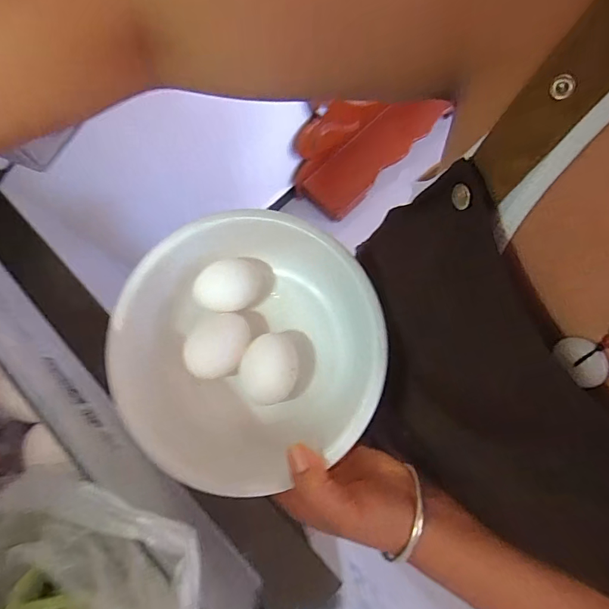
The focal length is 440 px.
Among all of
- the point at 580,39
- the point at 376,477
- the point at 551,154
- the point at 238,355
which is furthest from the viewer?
the point at 238,355

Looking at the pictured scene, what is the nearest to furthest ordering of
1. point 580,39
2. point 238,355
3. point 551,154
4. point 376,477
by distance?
point 580,39 < point 551,154 < point 376,477 < point 238,355

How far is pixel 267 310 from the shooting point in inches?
14.47

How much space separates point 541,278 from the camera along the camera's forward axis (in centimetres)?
22.2

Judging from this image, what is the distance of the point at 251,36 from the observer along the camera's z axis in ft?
0.777

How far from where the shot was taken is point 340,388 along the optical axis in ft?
1.140

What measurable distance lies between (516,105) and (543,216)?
0.054 m

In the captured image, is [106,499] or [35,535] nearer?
[106,499]

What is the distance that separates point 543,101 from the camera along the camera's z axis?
203 mm

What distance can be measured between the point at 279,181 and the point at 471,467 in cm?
133.4

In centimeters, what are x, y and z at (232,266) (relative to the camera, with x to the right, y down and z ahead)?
(-5.7, -3.0, 34.3)

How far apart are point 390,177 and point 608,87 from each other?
4.504ft

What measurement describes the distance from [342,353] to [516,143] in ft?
0.636

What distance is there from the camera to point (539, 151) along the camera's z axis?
0.212 metres

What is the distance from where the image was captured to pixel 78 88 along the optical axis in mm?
238

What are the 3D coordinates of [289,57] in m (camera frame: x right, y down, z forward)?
(-0.008, -0.139, 0.245)

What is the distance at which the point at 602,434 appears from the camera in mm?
229

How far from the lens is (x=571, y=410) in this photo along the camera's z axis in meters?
0.236

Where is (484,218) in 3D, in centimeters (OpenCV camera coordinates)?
(9.8, -4.7, 24.0)

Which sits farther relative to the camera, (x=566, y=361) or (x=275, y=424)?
(x=275, y=424)

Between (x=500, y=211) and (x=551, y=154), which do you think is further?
(x=500, y=211)

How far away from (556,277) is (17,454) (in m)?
0.364

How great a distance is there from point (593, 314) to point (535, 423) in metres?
0.082
